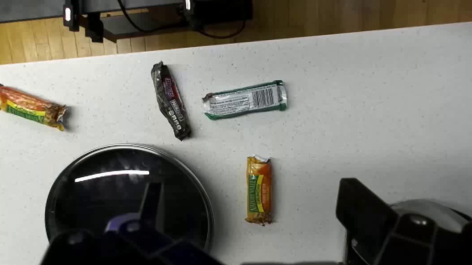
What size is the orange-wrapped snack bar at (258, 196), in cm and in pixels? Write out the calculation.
Real size ≈ 11.3 cm
Edges: (258, 223), (260, 157)
Size in pixels = √((260 - 258)² + (223 - 157)²) = 66 px
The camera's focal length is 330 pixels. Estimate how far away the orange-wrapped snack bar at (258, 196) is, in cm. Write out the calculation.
Distance from the camera = focal length × real size / size in pixels = 330 × 11.3 / 66 = 56.5 cm
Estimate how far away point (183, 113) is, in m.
0.525
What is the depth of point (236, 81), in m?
0.527
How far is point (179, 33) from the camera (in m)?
1.314
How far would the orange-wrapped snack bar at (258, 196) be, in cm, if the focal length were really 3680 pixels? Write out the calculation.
Distance from the camera = focal length × real size / size in pixels = 3680 × 11.3 / 66 = 630.1 cm
